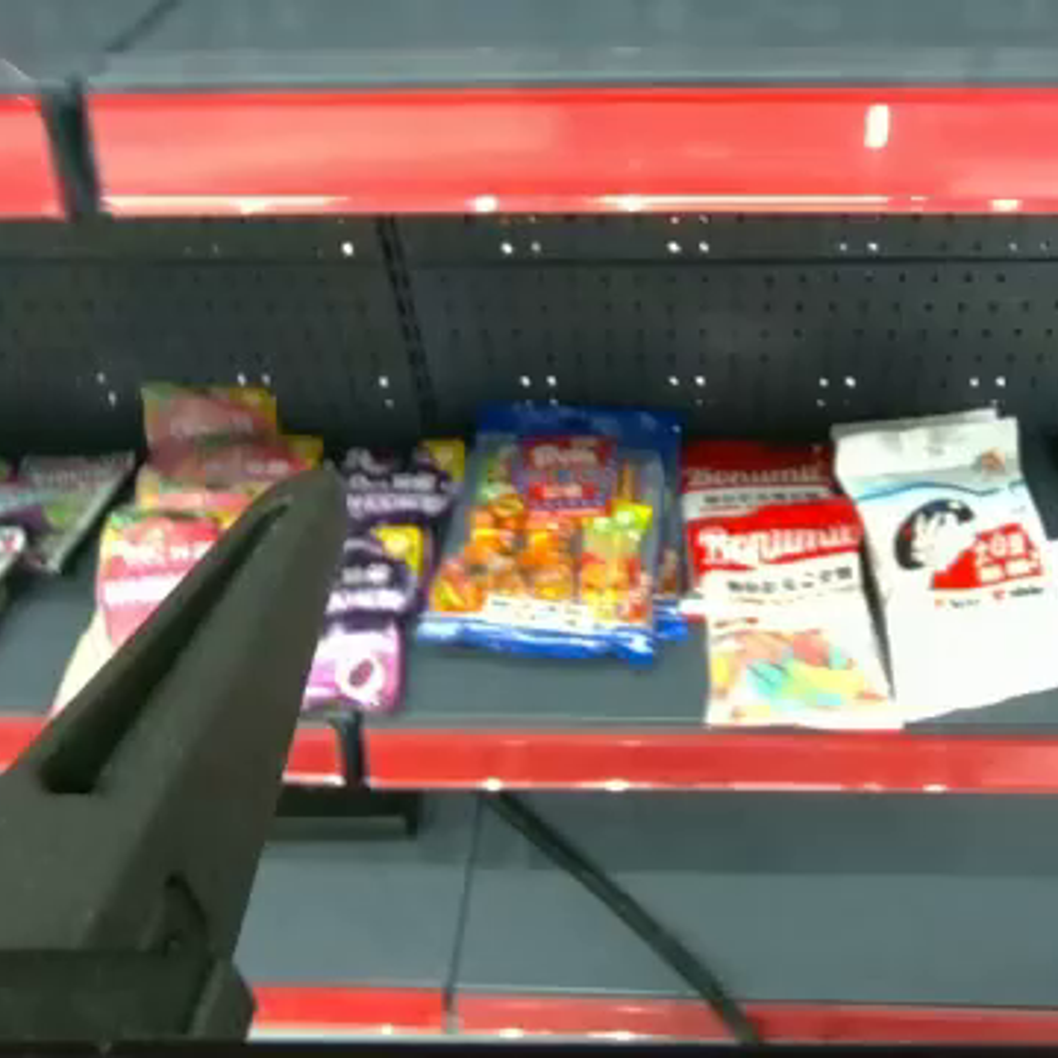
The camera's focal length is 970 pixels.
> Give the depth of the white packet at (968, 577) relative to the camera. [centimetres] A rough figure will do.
65 centimetres, roughly.
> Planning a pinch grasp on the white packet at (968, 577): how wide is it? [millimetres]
Something like 124 millimetres.
